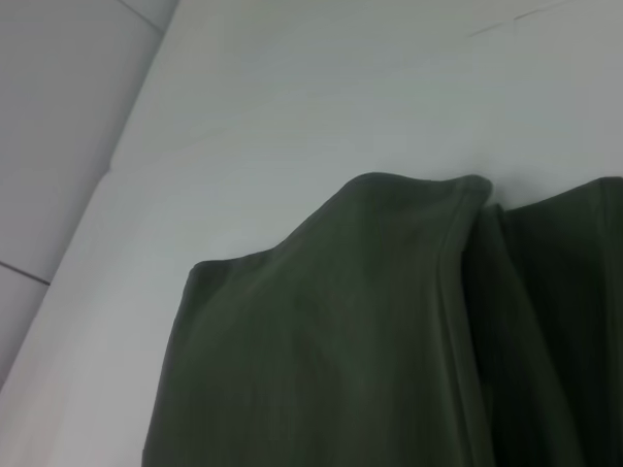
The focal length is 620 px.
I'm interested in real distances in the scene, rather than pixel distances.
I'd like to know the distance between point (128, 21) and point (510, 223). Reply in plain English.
The distance of point (128, 21) from point (510, 223) is about 76 centimeters.

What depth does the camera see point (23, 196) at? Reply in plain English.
From the viewpoint of this photo, point (23, 196) is 79 centimeters away.

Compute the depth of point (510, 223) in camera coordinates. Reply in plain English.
Looking through the camera, point (510, 223) is about 29 centimeters away.

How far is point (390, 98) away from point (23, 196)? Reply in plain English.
Going straight from point (390, 98) to point (23, 196) covers 55 centimeters.

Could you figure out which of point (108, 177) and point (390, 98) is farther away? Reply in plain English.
Given point (108, 177) and point (390, 98), the farther one from the lens is point (108, 177).

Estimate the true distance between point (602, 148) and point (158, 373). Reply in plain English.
Straight-line distance, point (602, 148) to point (158, 373): 35 centimeters.

